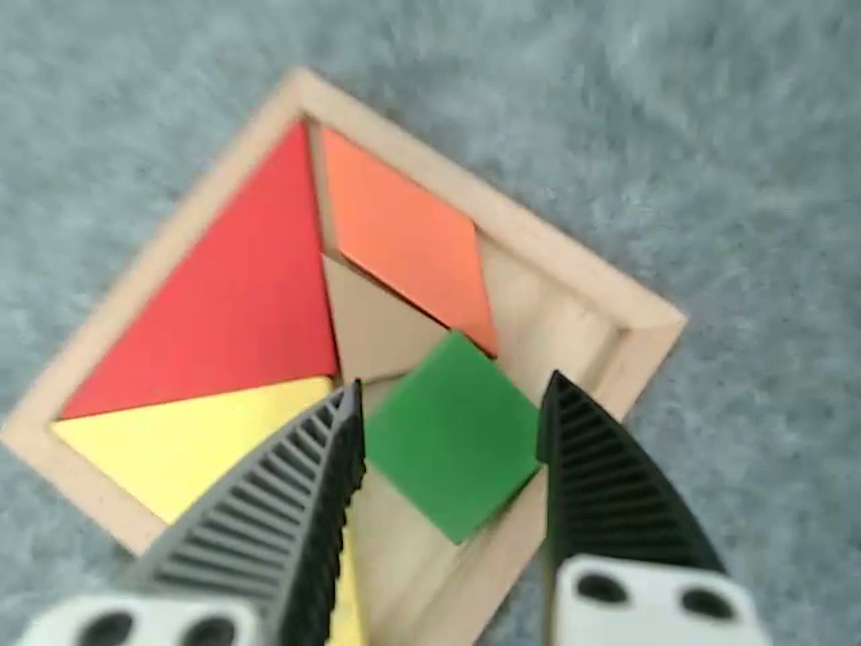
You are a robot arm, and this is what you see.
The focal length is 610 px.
the square wooden tray at pixel <569, 312> observed depth	0.154 meters
width (the green square at pixel <450, 436>)	0.037 meters
